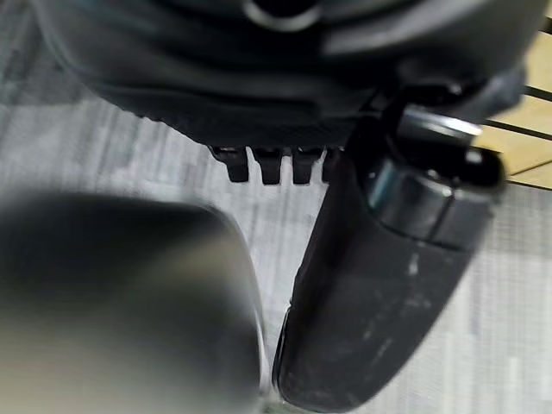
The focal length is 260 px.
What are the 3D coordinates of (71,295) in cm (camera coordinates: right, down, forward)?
(-5.5, 1.9, 6.6)

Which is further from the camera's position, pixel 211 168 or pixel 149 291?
pixel 211 168

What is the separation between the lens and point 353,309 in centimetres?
6.4

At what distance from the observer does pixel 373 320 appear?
2.59 inches

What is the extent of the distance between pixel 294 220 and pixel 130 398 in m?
0.632

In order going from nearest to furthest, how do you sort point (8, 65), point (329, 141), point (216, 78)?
point (216, 78) → point (329, 141) → point (8, 65)

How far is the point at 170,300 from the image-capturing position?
7.8 cm

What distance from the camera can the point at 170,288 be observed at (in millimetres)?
79

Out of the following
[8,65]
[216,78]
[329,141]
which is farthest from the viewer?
[8,65]

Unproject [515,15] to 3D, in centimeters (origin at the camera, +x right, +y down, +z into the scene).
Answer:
(3.0, -2.7, 3.4)

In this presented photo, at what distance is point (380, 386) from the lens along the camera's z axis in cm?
8.8

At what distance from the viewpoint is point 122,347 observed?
6.6 centimetres

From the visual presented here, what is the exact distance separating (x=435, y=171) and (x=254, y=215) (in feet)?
2.112

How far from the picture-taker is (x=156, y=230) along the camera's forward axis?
93 millimetres

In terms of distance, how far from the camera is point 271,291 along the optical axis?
2.141ft

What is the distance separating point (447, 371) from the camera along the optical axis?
68.0cm

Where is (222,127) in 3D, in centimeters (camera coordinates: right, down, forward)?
(-1.6, -2.2, 6.3)

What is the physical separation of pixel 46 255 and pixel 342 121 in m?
0.083

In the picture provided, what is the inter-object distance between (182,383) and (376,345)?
5.7cm

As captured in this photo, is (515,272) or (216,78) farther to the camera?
(515,272)

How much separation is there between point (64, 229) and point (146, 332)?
0.038 meters

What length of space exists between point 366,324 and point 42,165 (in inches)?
33.29
